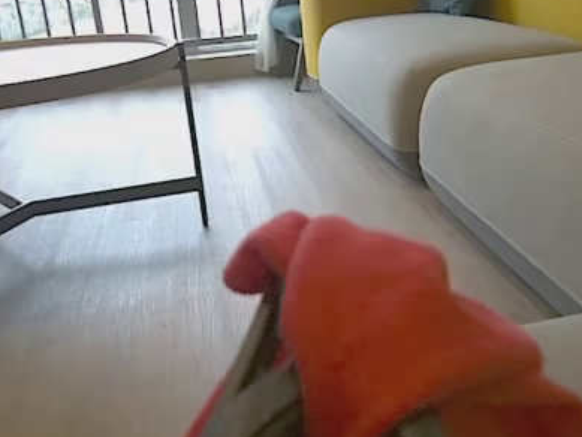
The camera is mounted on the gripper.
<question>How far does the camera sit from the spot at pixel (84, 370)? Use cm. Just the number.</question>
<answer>125.7</answer>
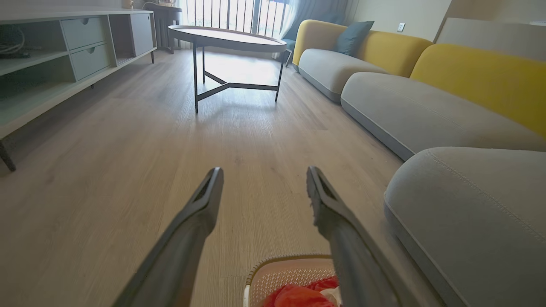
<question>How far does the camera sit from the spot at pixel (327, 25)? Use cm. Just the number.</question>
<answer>250.7</answer>
